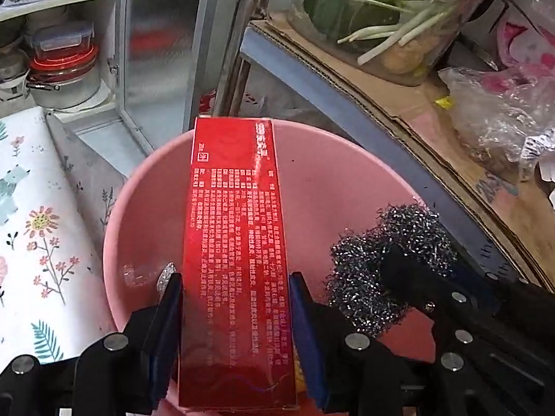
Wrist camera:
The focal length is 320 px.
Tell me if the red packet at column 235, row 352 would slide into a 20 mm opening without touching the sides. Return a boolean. false
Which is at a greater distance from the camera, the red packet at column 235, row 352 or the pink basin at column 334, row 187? the pink basin
